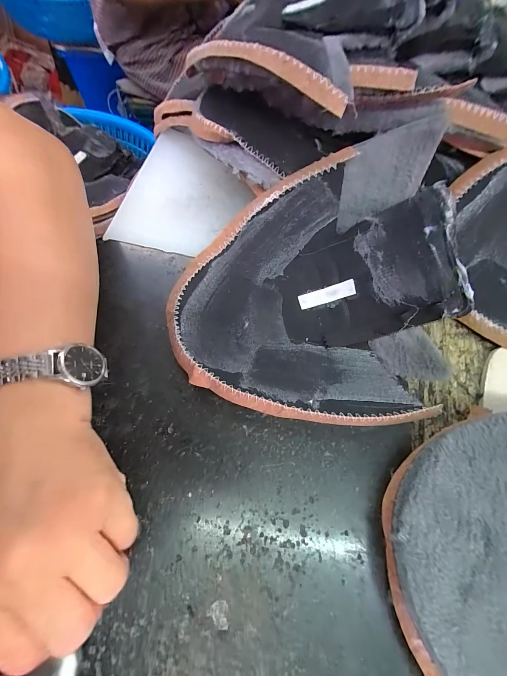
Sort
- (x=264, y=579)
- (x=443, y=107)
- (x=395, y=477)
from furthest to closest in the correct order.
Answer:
1. (x=443, y=107)
2. (x=395, y=477)
3. (x=264, y=579)

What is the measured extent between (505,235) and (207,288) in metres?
0.302

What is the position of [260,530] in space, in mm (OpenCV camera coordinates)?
(5, 131, 180)

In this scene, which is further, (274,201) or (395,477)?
(274,201)

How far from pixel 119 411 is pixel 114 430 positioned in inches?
0.54

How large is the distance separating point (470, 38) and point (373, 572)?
16.77 inches

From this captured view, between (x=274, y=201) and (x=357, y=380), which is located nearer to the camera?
(x=357, y=380)

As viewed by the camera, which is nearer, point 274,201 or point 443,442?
point 443,442

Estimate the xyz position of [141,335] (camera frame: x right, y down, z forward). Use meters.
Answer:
(-0.095, -0.002, 0.226)

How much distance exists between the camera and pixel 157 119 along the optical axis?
34.5 centimetres

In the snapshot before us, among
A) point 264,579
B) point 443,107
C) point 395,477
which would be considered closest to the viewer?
point 264,579

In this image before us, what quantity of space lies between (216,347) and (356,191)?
7.53 inches

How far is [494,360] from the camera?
0.900 feet

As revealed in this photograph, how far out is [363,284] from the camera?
0.716 ft

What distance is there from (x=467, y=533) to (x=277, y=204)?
281 millimetres

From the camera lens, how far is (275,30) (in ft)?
0.790

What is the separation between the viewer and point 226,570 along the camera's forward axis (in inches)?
6.69

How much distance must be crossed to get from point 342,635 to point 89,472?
7.07 inches

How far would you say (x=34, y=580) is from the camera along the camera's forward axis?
107mm

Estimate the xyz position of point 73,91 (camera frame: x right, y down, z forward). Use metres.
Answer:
(-0.968, -1.323, 1.421)

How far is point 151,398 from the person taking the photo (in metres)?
0.207

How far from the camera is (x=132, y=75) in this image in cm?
86.0

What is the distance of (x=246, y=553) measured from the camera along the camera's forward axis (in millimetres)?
174
